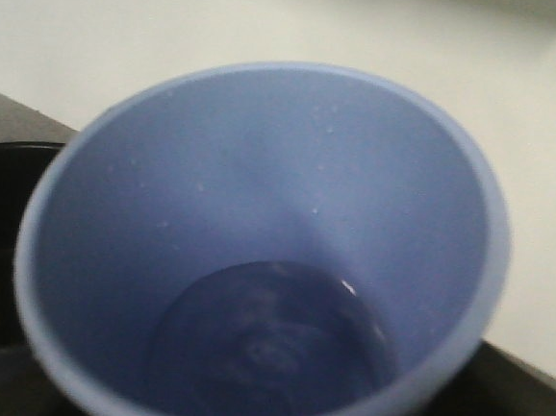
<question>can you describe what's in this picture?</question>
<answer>a blue cup fills most of the frame, seen from above at an angle so you can look down into it. there are a few small droplets or specks on its inner wall and a shiny spot near the bottom. behind it is a plain whitish surface, with some dark shapes around the left side and lower corners.</answer>
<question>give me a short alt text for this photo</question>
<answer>close-up view into a blue cup against a pale background.</answer>
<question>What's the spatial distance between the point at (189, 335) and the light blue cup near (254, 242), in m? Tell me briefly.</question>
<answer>About 0.047 metres apart.</answer>
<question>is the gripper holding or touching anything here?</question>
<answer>it looks like the blue cup may be held between the dark shapes at the lower corners, but it's hard to say for sure.</answer>
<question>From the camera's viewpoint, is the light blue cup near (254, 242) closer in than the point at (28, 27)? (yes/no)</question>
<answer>yes</answer>
